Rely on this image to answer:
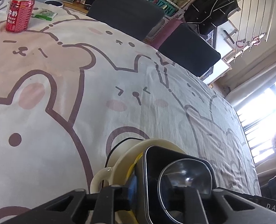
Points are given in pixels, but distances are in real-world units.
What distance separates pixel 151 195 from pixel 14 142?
0.203m

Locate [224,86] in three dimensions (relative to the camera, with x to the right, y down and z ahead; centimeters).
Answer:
(174.3, -57.9, 308.5)

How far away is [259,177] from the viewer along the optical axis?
1772mm

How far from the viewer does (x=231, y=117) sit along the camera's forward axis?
0.739m

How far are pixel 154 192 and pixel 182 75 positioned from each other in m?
0.553

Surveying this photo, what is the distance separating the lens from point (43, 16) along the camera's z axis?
387 millimetres

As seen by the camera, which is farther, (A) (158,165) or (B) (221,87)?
(B) (221,87)

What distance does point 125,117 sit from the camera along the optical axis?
34.1 centimetres

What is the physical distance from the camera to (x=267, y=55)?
2397 mm

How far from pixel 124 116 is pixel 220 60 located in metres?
2.416

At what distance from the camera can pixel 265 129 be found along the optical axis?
224.6 cm

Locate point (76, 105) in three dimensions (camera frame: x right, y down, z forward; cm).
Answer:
(-11.1, -1.6, 29.1)

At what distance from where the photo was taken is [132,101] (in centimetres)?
38.3

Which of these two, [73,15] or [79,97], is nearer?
[79,97]

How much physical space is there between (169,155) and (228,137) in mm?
509

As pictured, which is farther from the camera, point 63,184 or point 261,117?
point 261,117

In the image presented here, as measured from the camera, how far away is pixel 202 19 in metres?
1.713

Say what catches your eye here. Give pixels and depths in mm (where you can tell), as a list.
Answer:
- red milk can (19, 13)
- loop handle (97, 178): 167 mm
- bear-print tablecloth (65, 120): 260 mm
